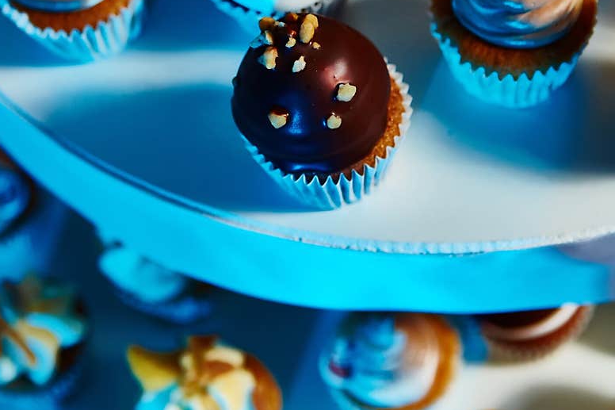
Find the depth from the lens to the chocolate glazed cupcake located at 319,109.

48.4 cm

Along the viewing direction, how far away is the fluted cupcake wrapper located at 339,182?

50.1 cm

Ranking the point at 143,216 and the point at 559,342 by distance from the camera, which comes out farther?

The point at 559,342

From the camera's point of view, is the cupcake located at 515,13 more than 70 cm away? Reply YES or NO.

NO

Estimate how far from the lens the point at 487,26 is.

51.6 cm

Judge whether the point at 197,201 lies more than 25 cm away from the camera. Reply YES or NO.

YES

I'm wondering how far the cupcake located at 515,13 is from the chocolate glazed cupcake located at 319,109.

8.0 cm

